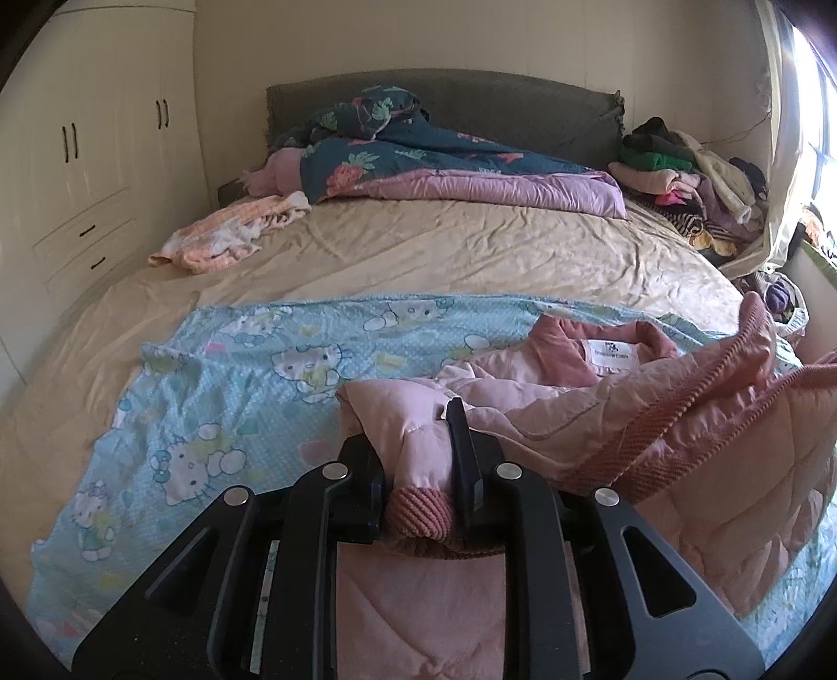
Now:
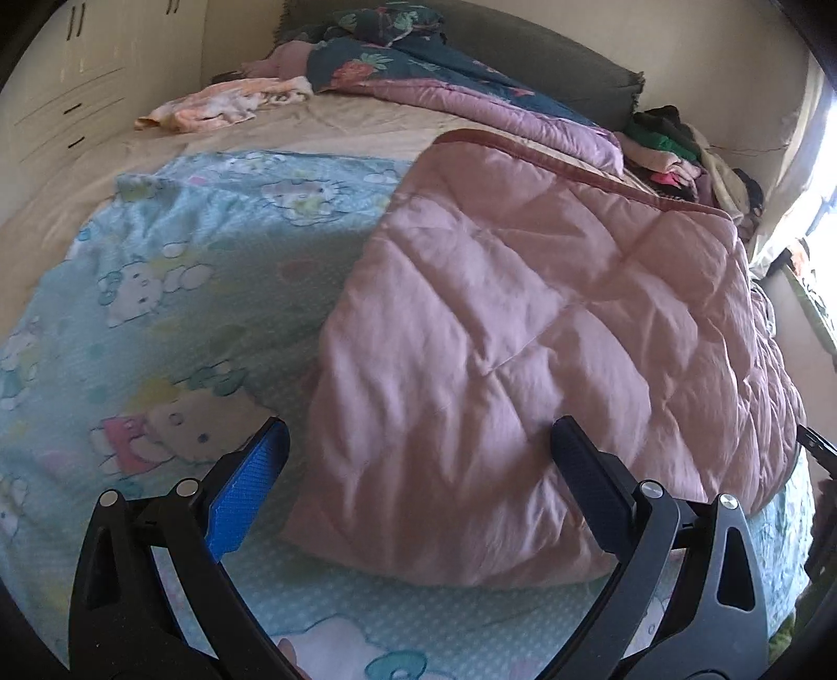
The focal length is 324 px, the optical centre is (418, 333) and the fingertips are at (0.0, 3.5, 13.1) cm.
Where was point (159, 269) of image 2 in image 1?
[201, 452]
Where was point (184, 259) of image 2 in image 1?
[220, 443]
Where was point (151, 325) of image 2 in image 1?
[206, 507]
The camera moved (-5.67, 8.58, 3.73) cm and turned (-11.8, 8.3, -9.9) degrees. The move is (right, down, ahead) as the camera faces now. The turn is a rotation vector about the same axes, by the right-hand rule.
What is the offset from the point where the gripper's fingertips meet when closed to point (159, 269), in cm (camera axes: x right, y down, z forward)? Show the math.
Match in image 1: (201, 452)
Lens distortion: too large to triangulate
Estimated depth ≈ 21.6 cm
Right of the camera ≈ -23.1 cm
Down from the camera ≈ -5.7 cm
From the fingertips = (right, down, depth) − fingertips = (-23.1, -5.7, 21.6) − (0.0, 3.5, 13.1) = (-23.1, -9.2, 8.5) cm
Between the fingers? no
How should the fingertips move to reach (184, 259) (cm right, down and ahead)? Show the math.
Match in image 1: (220, 443)
Lens distortion: too large to triangulate
Estimated depth ≈ 22.9 cm
Right of the camera ≈ -21.0 cm
Down from the camera ≈ -6.6 cm
From the fingertips = (right, down, depth) − fingertips = (-21.0, -6.6, 22.9) − (0.0, 3.5, 13.1) = (-21.0, -10.1, 9.8) cm
Between the fingers? no
